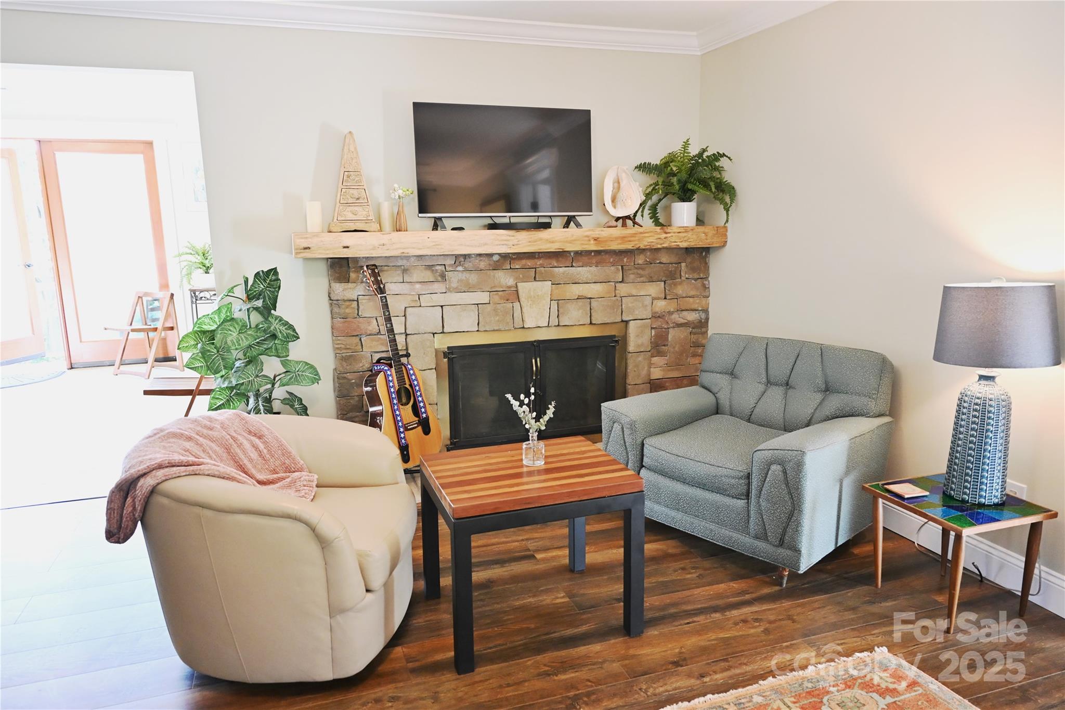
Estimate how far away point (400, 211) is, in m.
3.622
